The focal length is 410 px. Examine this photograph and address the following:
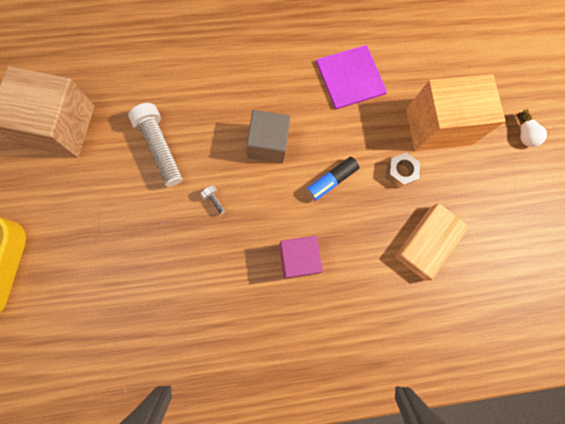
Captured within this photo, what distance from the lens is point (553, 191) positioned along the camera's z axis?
37.7 centimetres

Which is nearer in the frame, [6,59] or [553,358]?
[553,358]

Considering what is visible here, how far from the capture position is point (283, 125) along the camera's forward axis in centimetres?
33.9

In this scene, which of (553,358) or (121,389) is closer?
(121,389)

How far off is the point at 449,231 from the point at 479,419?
1.08 m

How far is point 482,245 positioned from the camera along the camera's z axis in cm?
36.3

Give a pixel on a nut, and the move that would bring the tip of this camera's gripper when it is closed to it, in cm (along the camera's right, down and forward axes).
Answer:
(409, 164), offset (11.4, -9.4, 25.0)

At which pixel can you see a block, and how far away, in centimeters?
(267, 136), 33.6 centimeters

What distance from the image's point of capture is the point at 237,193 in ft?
1.17

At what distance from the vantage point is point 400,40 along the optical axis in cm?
39.9

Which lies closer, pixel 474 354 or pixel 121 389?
pixel 121 389

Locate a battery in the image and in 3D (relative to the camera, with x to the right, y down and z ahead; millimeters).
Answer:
[333,178], at (44, -29, 351)

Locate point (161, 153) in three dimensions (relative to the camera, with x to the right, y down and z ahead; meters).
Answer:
(-0.101, -0.049, 0.341)

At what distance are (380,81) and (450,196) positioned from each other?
0.411 ft

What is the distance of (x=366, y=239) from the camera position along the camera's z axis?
14.05 inches

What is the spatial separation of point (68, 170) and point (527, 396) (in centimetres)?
134.4

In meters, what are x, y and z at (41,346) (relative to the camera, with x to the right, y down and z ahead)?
(-0.192, 0.107, 0.323)

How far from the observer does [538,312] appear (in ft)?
1.16

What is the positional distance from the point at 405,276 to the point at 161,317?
0.21 m

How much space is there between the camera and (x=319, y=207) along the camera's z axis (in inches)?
14.18

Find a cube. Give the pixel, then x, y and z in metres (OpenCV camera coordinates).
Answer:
(300, 257), at (0.014, 0.036, 0.321)

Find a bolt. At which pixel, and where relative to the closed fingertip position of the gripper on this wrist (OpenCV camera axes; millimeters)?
[155,141], offset (-107, -110, 226)
